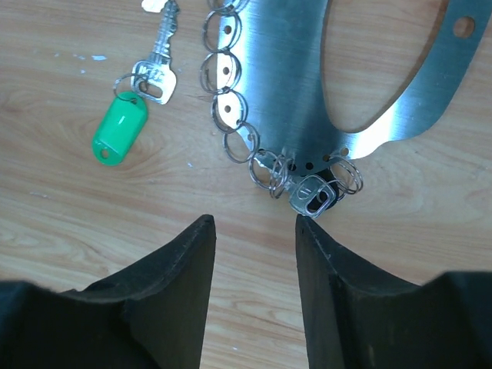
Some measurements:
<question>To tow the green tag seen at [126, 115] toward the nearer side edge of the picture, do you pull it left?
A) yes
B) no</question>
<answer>A</answer>
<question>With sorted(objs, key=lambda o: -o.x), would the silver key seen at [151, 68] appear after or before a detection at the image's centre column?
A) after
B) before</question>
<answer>A</answer>
